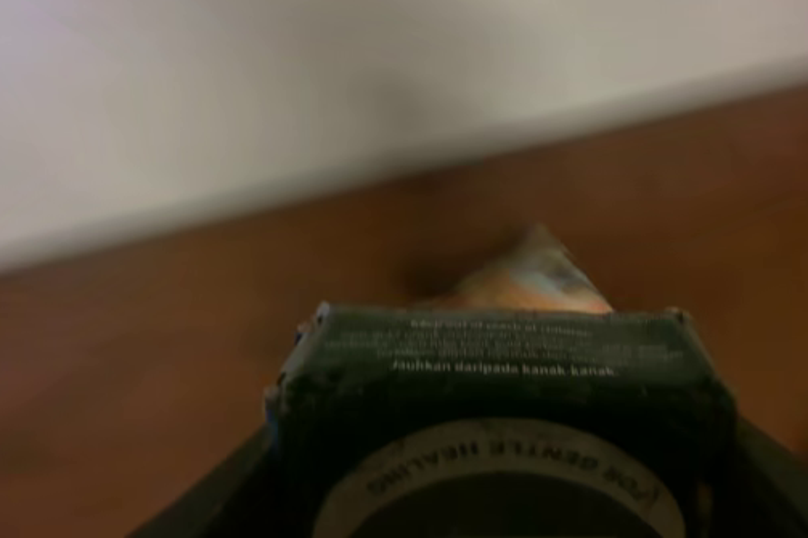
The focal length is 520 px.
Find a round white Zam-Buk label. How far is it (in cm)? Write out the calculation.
Location: (481, 476)
Edge pixels: (344, 478), (657, 478)
Apparent size = 657 - 344 = 313 px
Actual size ~ 4.1 cm
Depth = focal length * actual size / apparent size = 520 * 4.1 / 313 = 6.8 cm
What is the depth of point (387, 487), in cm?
6.7
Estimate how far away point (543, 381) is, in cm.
6.7
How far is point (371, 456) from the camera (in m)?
0.067
